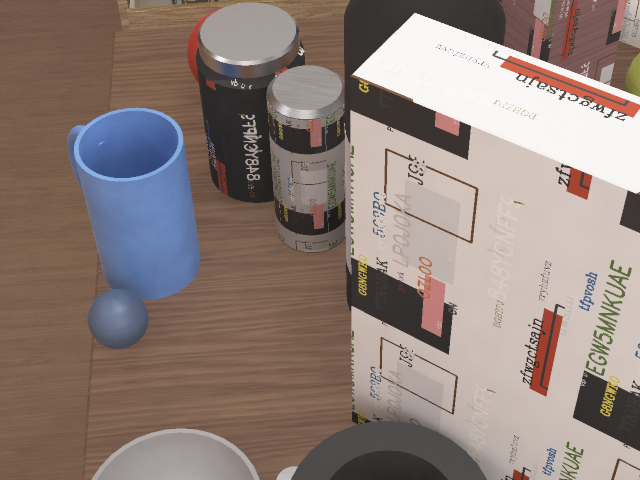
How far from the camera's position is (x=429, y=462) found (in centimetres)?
65.1

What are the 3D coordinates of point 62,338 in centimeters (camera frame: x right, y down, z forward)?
(-38.6, 14.8, 172.8)

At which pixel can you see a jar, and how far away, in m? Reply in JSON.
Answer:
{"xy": [240, 92], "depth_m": 0.777}

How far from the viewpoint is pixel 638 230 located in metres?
0.481

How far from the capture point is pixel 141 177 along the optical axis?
71.8 cm

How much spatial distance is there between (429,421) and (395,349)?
0.057 meters

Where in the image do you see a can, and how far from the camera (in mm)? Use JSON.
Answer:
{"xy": [308, 157], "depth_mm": 753}

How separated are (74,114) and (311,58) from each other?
1.183 m

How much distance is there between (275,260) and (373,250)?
0.761 feet

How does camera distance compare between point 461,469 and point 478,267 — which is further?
point 461,469

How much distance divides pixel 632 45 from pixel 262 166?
359mm

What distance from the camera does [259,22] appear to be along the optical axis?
791 millimetres

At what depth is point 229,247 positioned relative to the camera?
832 mm

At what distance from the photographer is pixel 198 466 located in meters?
0.697

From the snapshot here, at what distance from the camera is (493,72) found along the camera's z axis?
20.55 inches

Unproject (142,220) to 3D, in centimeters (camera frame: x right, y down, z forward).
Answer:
(-11.4, -1.3, 74.3)

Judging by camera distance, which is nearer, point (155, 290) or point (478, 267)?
point (478, 267)

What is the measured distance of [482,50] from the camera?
53.3 centimetres
